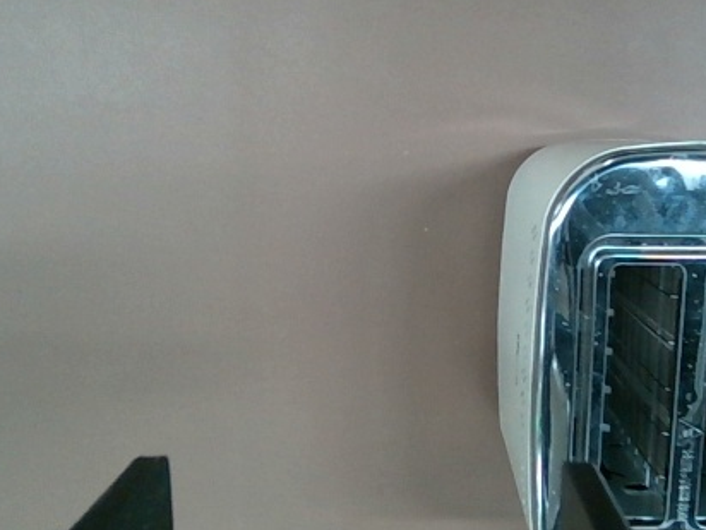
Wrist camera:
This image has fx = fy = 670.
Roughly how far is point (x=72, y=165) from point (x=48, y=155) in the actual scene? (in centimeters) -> ~1.9 cm.
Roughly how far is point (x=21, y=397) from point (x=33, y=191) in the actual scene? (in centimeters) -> ~16.5 cm.
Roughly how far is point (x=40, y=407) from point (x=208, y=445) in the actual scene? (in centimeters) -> ~13.6 cm.
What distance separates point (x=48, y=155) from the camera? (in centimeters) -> ~51.4 cm.
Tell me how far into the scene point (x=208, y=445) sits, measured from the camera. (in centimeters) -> ~54.8 cm.
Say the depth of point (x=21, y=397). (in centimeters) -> ~55.4 cm.
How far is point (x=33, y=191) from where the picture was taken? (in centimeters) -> ~52.1 cm.
